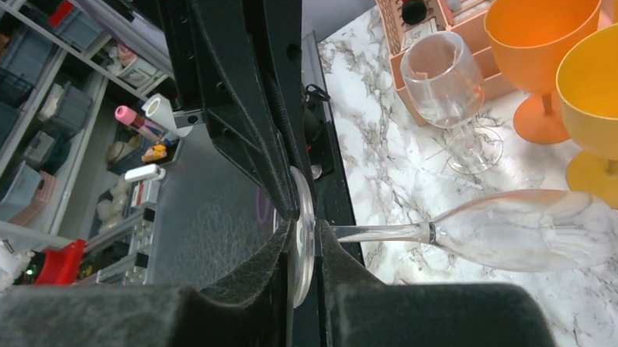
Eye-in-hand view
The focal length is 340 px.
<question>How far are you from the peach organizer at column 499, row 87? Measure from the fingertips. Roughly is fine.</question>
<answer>around 40 centimeters</answer>
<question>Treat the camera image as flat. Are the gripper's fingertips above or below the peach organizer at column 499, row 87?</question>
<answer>below</answer>
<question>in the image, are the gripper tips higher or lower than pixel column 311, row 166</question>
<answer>lower</answer>
